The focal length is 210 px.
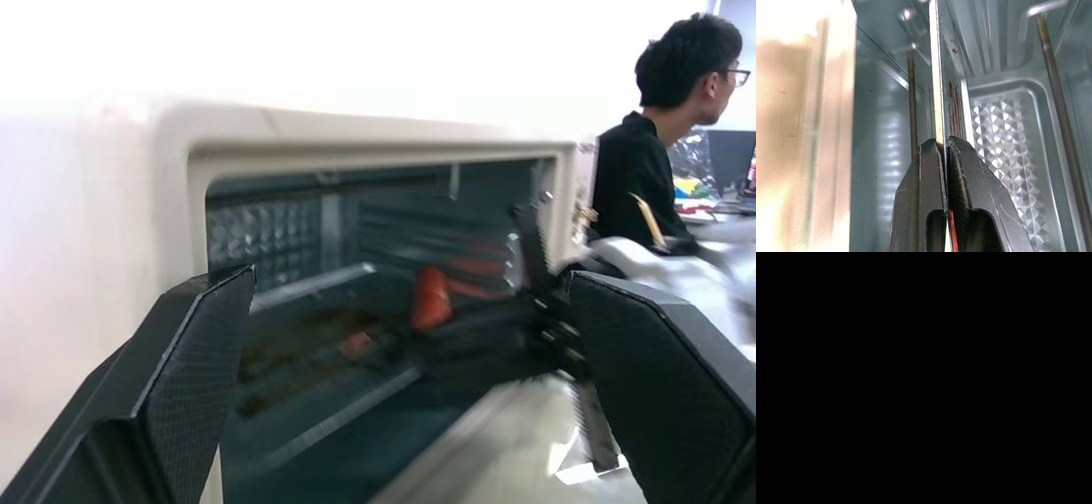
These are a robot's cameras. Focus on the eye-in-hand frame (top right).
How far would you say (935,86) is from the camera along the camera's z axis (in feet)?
0.299

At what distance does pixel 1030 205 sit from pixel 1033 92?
153mm

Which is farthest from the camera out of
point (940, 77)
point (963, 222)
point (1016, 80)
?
point (1016, 80)

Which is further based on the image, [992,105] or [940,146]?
[992,105]

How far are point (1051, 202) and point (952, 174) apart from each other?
0.816ft

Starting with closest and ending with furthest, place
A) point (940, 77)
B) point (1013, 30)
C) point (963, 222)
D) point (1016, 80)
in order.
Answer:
point (963, 222) → point (940, 77) → point (1013, 30) → point (1016, 80)

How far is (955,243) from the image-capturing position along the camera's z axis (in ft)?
0.232

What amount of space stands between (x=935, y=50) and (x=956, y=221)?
73mm

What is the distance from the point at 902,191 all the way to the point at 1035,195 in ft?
0.845

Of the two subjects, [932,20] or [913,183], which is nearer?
[913,183]

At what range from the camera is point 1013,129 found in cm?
29.2

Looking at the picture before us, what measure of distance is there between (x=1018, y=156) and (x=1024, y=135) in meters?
0.031

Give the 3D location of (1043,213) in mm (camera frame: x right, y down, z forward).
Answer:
(152, 109, 255)

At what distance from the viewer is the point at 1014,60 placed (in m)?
0.271

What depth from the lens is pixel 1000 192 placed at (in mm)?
63

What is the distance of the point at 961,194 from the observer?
0.208 ft

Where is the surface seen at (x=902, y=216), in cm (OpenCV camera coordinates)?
(-0.6, 2.6, 6.0)

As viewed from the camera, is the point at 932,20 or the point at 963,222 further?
the point at 932,20

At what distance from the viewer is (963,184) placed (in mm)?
64

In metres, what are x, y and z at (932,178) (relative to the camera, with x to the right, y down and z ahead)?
(0.003, 0.017, 0.066)

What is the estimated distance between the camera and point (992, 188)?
64 millimetres

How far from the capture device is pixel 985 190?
0.205 ft

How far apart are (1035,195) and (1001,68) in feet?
0.573
